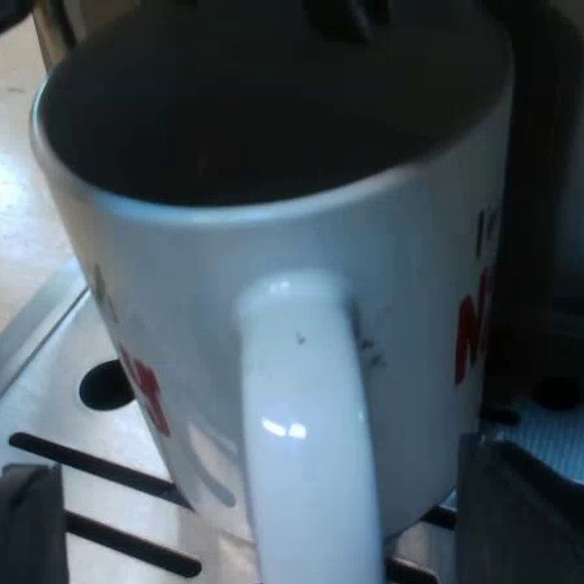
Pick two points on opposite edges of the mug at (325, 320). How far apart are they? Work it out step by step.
Physical span ≈ 7.1 cm
Opposite edges: (103, 315), (485, 324)
Apparent span = √((485 − 103)² + (324 − 315)²) = 382 px
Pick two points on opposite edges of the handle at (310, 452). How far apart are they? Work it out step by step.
Physical span ≈ 1.5 cm
Opposite edges: (247, 459), (370, 446)
Apparent span = √((370 − 247)² + (459 − 446)²) = 124 px
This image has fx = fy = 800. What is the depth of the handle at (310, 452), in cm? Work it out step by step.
Distance from the camera = focal length × physical span / apparent span = 800 × 1.5 / 124 = 9.7 cm
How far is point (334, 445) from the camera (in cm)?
9.7
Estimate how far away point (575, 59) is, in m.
0.156
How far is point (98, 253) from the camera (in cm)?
12.5
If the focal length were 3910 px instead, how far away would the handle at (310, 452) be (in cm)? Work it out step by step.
Distance from the camera = focal length × physical span / apparent span = 3910 × 1.5 / 124 = 47.3 cm
